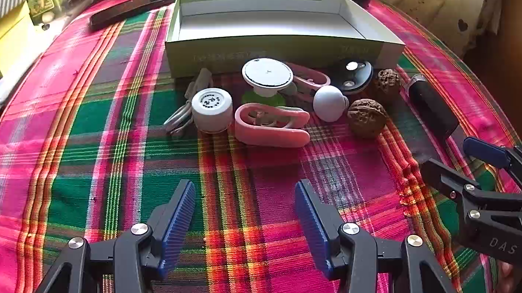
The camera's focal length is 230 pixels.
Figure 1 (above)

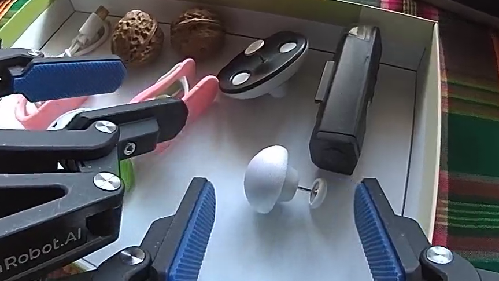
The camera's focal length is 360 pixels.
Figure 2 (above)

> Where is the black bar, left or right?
right
